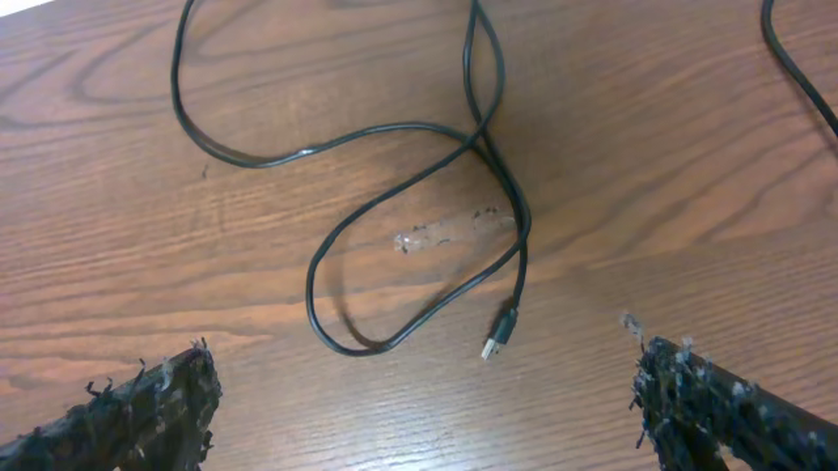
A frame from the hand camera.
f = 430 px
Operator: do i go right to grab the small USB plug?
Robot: Yes.
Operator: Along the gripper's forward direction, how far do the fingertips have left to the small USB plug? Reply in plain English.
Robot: To be level with the small USB plug, the gripper must still advance 148 millimetres.
